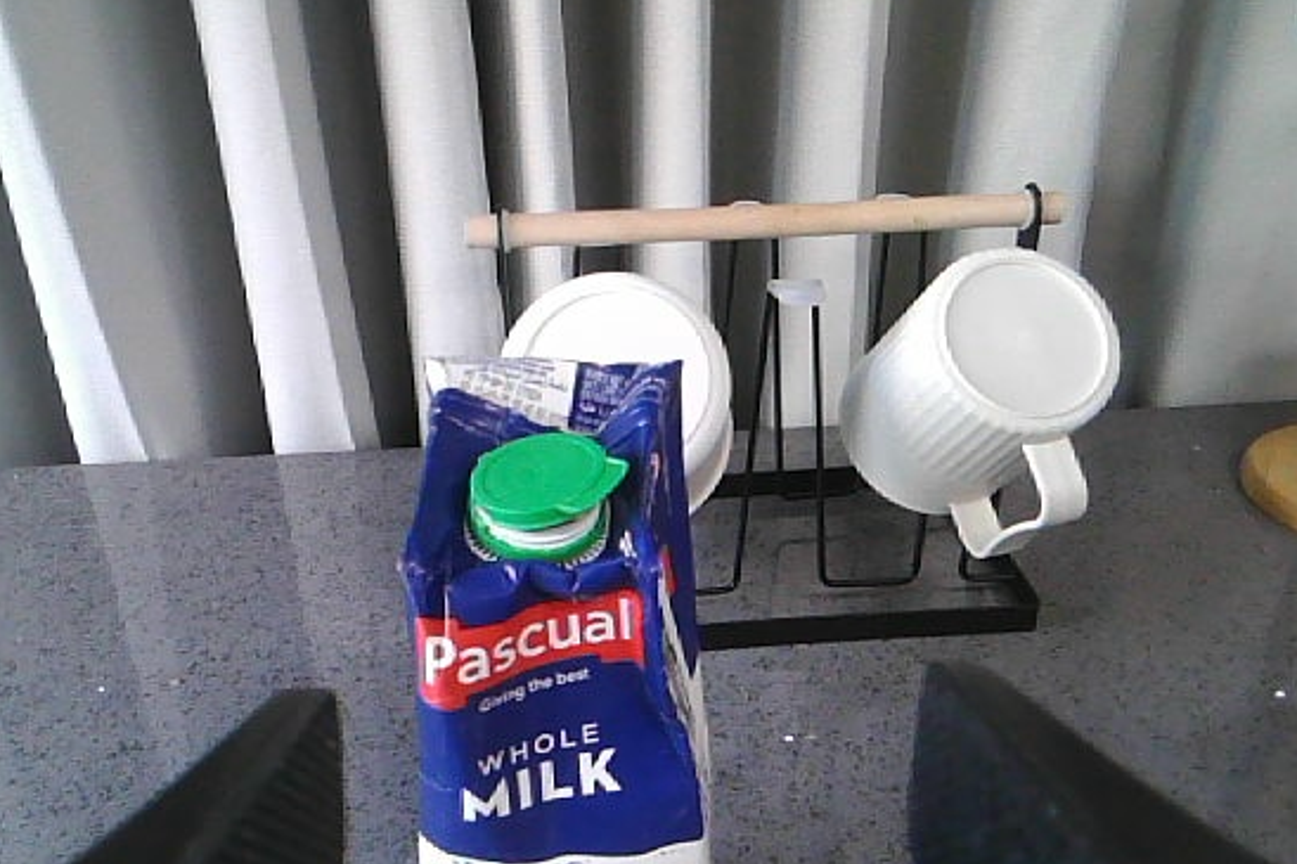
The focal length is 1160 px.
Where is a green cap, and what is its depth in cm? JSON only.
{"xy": [545, 481], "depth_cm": 24.4}
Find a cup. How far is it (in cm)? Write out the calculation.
Position in the image: (1002, 358)
Opposite edges: (907, 506), (1100, 297)
Size in the image = √((1100 - 907)² + (506 - 297)²) = 284 px
True size ≈ 11.2 cm
Depth = focal length · true size / size in the image = 1160 · 11.2 / 284 = 45.7 cm
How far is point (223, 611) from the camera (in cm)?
52.9
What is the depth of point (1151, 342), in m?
0.705
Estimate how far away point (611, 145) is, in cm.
61.4
